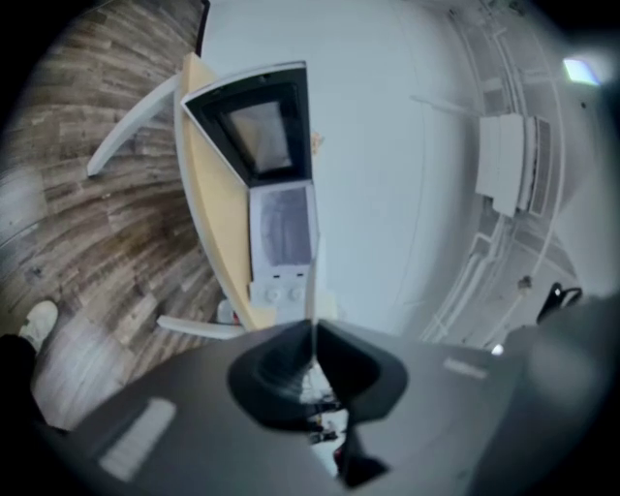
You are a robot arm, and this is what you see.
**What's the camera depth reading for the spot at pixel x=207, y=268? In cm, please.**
113.3

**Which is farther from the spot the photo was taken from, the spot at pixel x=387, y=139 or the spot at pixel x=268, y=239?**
spot at pixel x=387, y=139

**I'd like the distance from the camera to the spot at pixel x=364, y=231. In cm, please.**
140.4

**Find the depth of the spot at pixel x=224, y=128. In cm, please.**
24.2

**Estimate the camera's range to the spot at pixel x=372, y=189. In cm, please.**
122.5

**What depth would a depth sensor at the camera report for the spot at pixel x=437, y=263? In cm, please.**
161.2

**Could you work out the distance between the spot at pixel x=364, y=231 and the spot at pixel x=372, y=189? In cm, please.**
40.8

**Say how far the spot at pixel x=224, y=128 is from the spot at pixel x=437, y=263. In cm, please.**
238.3

